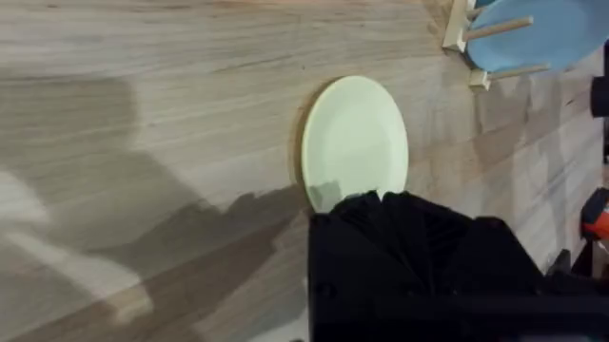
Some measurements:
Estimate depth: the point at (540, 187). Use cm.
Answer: 56.0 cm
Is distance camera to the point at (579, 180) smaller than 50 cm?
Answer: no
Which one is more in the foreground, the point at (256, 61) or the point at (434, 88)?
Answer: the point at (256, 61)
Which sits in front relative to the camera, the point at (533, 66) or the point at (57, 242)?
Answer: the point at (57, 242)
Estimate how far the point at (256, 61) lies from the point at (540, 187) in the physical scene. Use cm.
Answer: 55.4 cm
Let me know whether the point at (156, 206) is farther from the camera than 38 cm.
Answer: no
